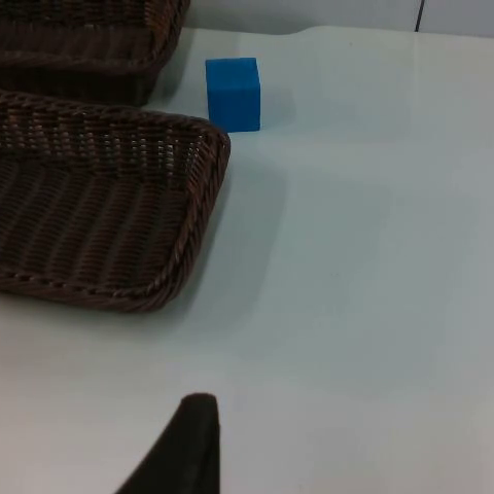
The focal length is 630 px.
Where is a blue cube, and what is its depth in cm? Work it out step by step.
Position in the image: (233, 77)
Endpoints: (232, 59), (235, 131)
Size in the image = √((235 − 232)² + (131 − 59)²) = 72 px
Physical size ≈ 6.6 cm
Distance = focal length × physical size / size in the image = 630 × 6.6 / 72 = 57.8 cm
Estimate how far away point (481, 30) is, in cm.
70.6
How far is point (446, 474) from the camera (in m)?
0.389
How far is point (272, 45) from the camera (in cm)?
70.3
